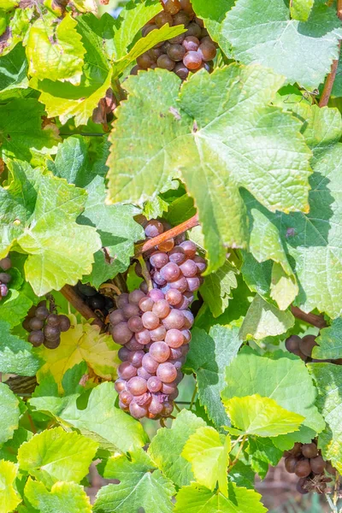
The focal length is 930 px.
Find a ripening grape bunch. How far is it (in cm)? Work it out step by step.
Pixel: (156, 326)
Endpoints: (138, 418), (168, 227)
Apparent size = sqrt((168 - 138)^2 + (418 - 227)^2) = 193 px
True size ≈ 14.9 cm
Distance = focal length * true size / apparent size = 930 * 14.9 / 193 = 71.8 cm
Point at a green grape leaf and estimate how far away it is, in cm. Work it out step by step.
Pixel: (210, 143)
Endpoints: (116, 120), (306, 177)
Apparent size = sqrt((306 - 116)^2 + (177 - 120)^2) = 198 px
True size ≈ 13.7 cm
Distance = focal length * true size / apparent size = 930 * 13.7 / 198 = 64.3 cm
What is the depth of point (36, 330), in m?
0.76
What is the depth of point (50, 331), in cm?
75.2
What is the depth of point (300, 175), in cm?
64.1
